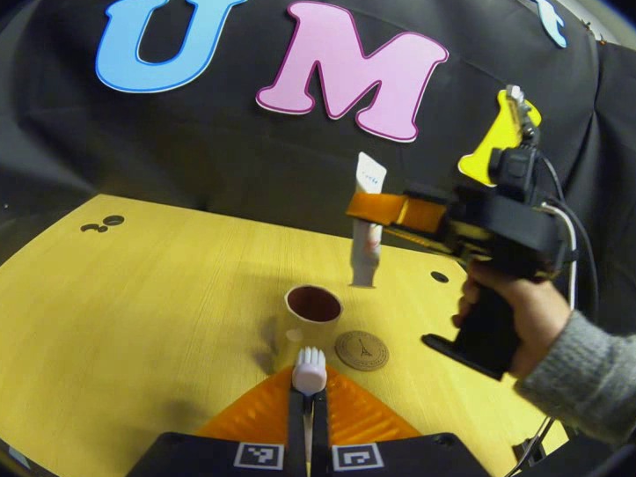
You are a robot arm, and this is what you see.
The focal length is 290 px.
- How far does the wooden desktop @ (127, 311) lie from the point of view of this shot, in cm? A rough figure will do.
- Close to 34 centimeters.
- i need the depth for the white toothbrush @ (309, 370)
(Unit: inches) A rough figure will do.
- Roughly 4 inches.
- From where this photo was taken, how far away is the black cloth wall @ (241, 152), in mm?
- Looks like 576 millimeters.
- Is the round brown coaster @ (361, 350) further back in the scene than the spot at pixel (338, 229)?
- No.
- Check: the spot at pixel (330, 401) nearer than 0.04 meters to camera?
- No.
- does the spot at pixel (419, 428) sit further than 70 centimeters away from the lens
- No.
